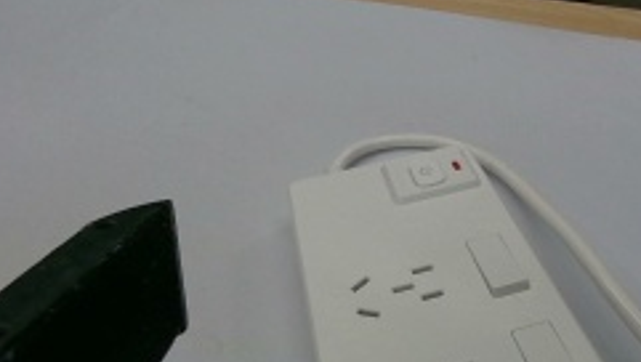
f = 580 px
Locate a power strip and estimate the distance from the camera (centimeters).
(440,342), 18 cm
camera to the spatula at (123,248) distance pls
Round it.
I can't answer that: there isn't a spatula in the photo.
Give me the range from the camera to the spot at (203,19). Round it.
49 cm.
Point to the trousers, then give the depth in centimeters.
I can't find the trousers in this picture.
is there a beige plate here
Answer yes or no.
No.
